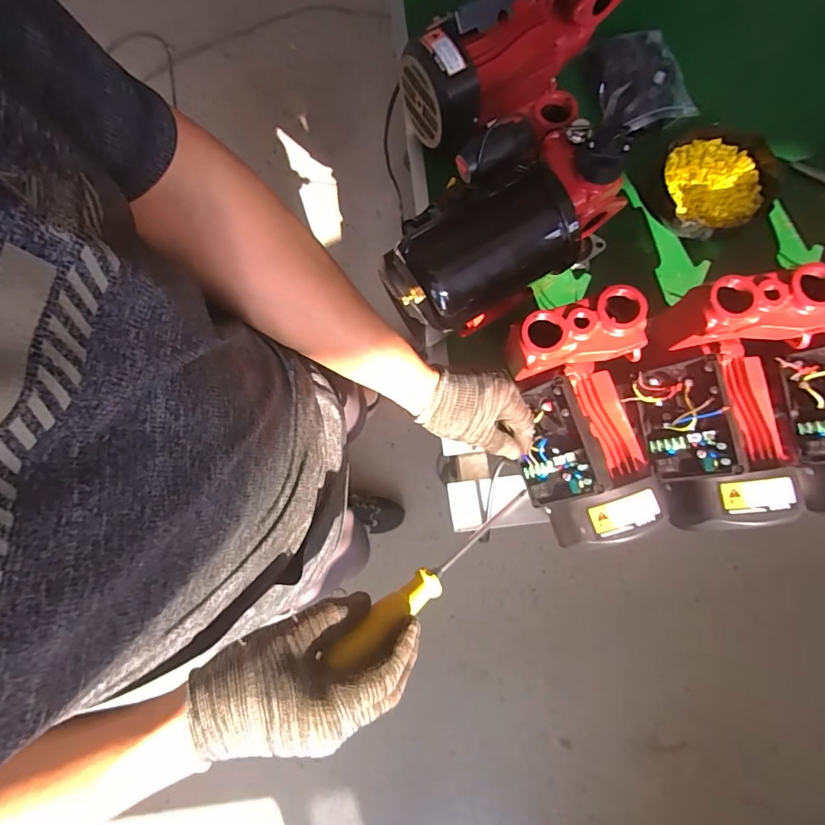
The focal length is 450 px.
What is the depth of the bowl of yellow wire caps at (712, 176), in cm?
59.5
